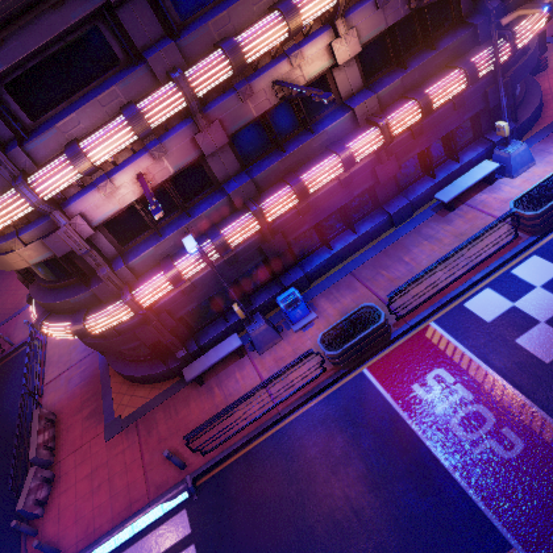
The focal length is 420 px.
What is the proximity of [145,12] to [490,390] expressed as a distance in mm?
13597

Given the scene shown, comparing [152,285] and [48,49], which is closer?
[48,49]

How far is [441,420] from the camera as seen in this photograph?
12072mm

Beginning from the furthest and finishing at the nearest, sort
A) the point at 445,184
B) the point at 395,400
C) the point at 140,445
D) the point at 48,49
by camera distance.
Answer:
the point at 445,184 > the point at 140,445 > the point at 395,400 > the point at 48,49

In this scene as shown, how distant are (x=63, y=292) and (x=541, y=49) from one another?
22.6 meters

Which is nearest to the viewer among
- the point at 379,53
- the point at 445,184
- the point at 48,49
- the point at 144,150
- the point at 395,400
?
the point at 48,49

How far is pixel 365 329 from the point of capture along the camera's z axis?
13814mm

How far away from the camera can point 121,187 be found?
1208 cm

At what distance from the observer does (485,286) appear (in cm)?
1428

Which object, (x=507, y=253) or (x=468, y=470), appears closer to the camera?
(x=468, y=470)

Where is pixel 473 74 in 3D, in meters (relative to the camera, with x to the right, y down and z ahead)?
(6.36, -6.70, 14.23)

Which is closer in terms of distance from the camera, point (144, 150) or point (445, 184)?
point (144, 150)

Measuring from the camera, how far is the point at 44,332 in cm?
1457

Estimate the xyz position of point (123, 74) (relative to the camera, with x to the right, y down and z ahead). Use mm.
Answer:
(-4232, -5558, 10762)

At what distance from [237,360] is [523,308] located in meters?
9.33

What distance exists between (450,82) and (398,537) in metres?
13.3

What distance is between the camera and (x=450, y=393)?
12.5 metres

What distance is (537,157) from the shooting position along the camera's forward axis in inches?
665

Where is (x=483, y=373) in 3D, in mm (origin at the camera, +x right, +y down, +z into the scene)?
(5544, 2571, 12483)

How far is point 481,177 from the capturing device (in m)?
16.3

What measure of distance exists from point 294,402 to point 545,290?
26.8 feet

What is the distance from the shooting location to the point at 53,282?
14028 millimetres

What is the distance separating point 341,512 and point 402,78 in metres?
13.2
